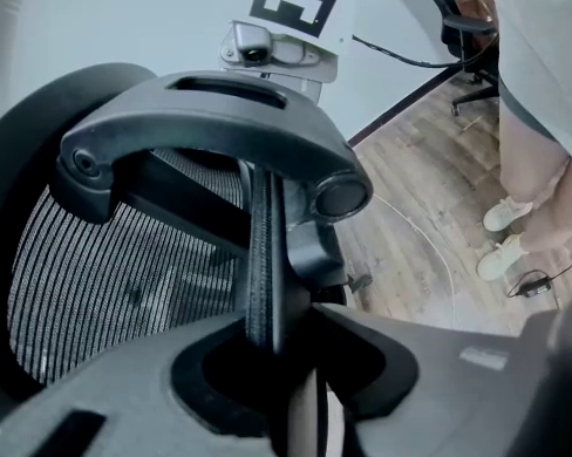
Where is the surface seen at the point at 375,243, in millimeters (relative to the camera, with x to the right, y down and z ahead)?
(501, 84, 929)

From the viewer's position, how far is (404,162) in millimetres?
932

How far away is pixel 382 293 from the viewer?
81.2 centimetres

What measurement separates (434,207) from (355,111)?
31.96 inches

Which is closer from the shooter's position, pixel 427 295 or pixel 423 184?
pixel 427 295

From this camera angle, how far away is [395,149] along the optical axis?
3.292ft

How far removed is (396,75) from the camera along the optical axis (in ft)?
2.72

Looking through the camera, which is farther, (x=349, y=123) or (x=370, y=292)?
(x=349, y=123)

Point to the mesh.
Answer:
(102, 275)

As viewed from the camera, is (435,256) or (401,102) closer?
(435,256)

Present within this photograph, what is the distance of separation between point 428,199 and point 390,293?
0.53 meters

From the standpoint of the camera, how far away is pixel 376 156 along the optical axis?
3.589 feet

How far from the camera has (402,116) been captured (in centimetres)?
101.7

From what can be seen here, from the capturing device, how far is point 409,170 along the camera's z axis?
901 millimetres

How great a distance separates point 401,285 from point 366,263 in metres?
0.22

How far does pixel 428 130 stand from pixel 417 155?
0.21 metres

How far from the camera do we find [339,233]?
1.12 meters

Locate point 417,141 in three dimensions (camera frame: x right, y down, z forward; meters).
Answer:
(0.838, -0.547, 0.899)
